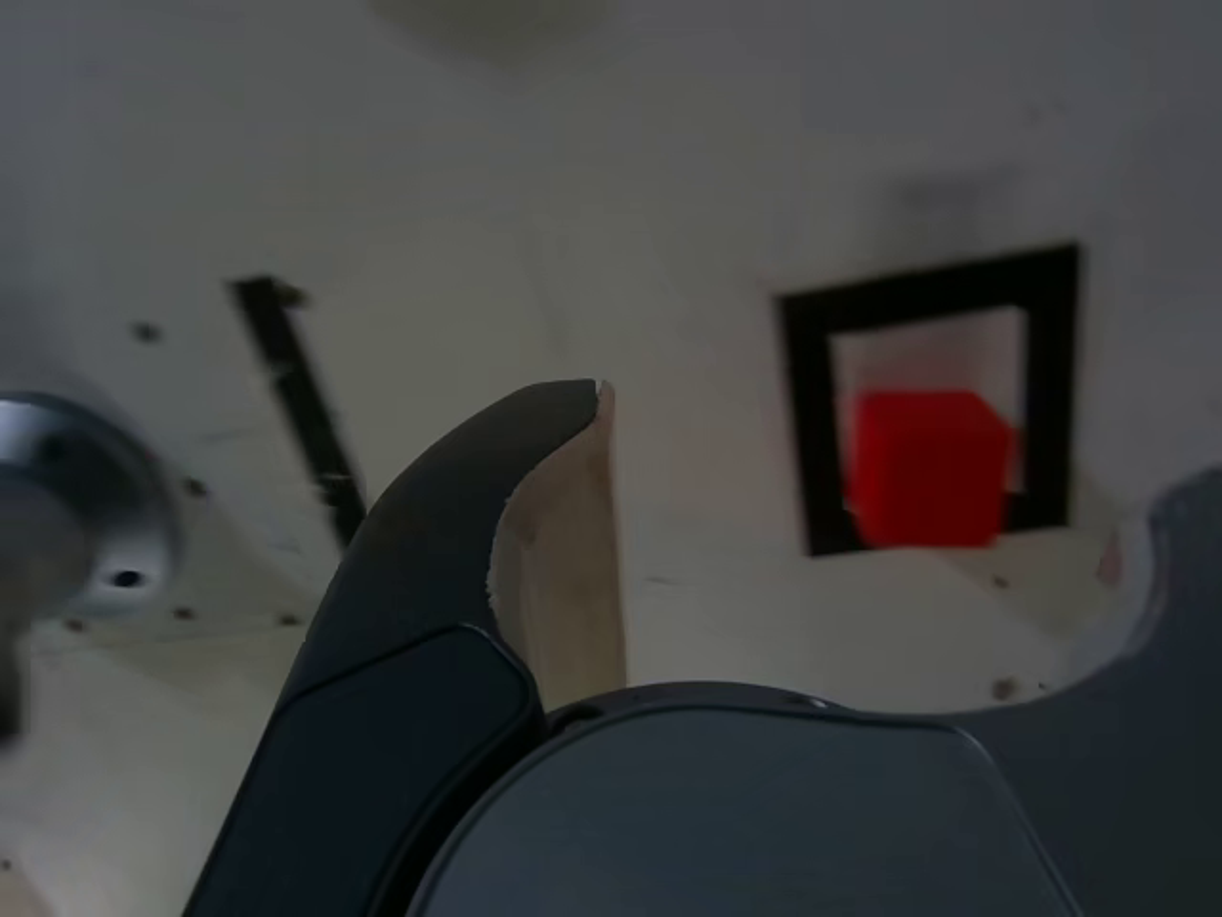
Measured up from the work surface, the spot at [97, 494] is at 1.6 centimeters.
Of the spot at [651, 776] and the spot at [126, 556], the spot at [126, 556] is lower.
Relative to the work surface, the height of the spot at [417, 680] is 20.4 centimeters.
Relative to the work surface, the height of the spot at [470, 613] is 19.7 centimeters.
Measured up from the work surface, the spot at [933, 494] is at 3.4 centimeters.
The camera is 25.6 centimeters above the work surface.
